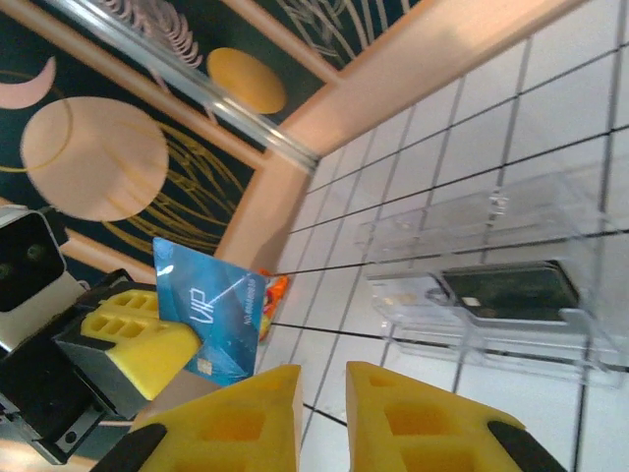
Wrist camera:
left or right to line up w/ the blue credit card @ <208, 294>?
left
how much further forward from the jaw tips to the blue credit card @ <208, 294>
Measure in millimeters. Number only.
75
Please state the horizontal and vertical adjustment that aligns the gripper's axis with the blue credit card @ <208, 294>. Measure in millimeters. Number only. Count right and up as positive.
-49, -26
